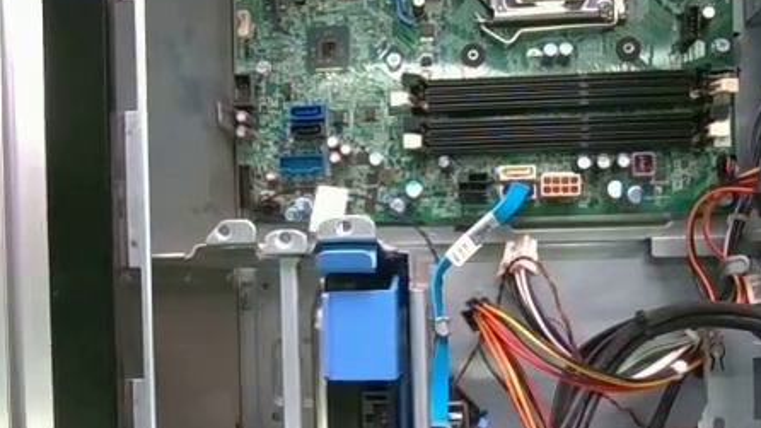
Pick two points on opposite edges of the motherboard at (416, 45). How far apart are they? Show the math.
Physical size ~ 24.7 cm
Edge pixels: (236, 45), (734, 45)
Size in the image = 734 - 236 = 498 px
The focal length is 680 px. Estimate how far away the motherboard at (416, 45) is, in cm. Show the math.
Distance from the camera = focal length * physical size / size in the image = 680 * 24.7 / 498 = 33.7 cm
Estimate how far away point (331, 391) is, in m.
0.204
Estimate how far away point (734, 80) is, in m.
0.308
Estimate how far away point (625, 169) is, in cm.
32.9
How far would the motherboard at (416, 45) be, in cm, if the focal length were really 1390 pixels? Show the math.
Distance from the camera = focal length * physical size / size in the image = 1390 * 24.7 / 498 = 68.9 cm
